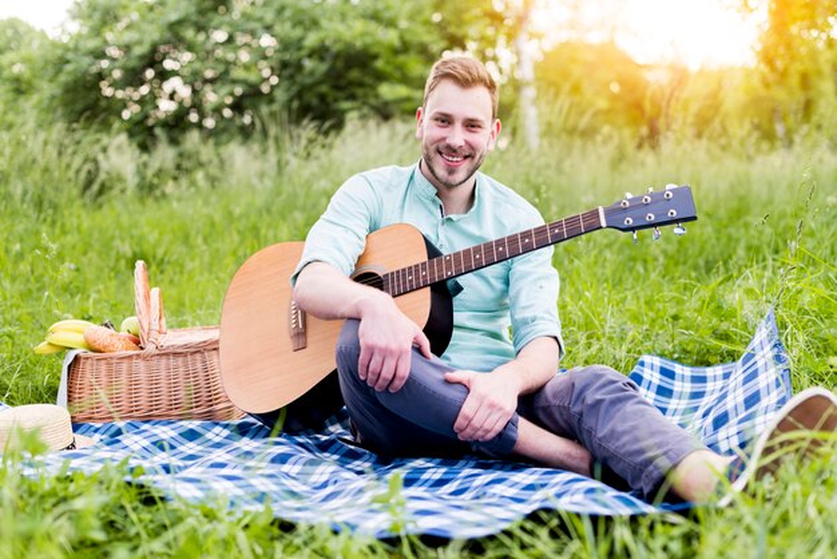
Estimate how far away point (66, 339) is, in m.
3.359
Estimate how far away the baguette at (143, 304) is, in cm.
324.8
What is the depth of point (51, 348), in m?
3.393
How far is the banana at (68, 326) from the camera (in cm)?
343.6
